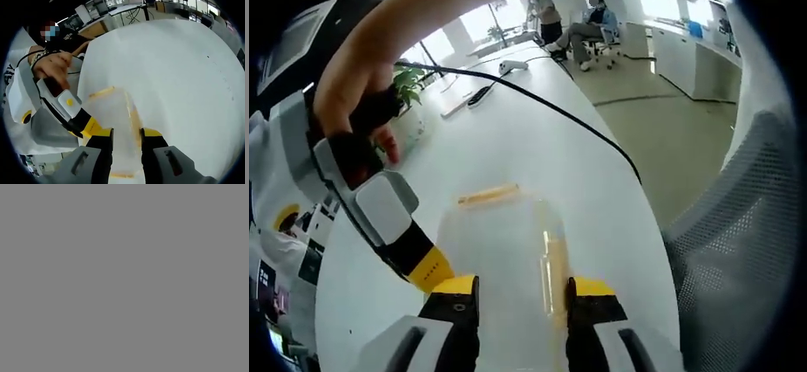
The glossy white table at pixel x=172, y=77 sits deeper in the scene than the point at x=168, y=114, by 1.3 in.
The point at x=96, y=65 sits deeper in the scene than the point at x=74, y=126, by 9.6 in.
The point at x=143, y=87 sits deeper in the scene than the point at x=79, y=149, by 6.6 in.
